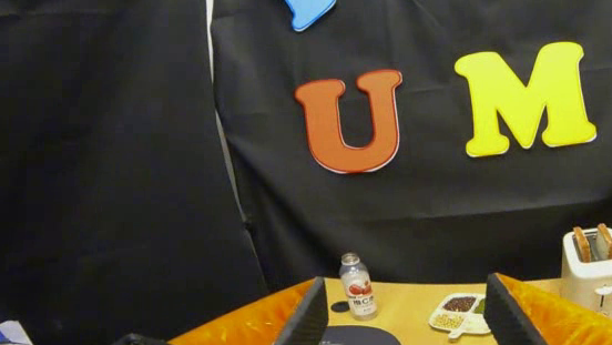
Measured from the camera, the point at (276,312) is 12 cm away.
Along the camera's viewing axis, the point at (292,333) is 10 cm out.
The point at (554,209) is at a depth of 67 cm.
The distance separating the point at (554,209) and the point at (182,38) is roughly 117 cm.
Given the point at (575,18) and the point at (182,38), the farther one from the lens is the point at (182,38).
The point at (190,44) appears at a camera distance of 102 cm.
